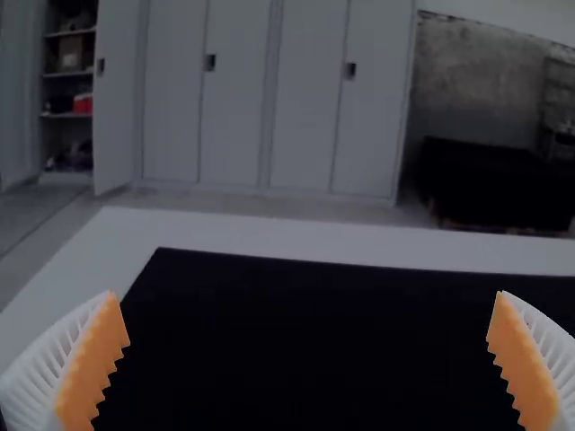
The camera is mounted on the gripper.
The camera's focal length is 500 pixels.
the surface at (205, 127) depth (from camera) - 3.4 m
